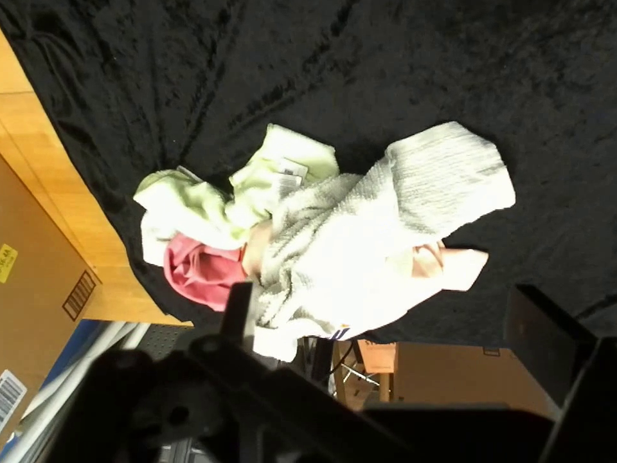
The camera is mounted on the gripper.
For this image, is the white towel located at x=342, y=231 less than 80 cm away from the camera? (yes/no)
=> yes
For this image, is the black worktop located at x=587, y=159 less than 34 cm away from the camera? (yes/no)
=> no
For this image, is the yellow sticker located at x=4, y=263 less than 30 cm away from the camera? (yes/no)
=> no
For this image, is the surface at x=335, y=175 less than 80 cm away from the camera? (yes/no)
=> yes
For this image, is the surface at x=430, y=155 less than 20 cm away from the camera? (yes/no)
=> no
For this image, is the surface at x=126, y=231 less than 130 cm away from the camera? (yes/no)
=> yes
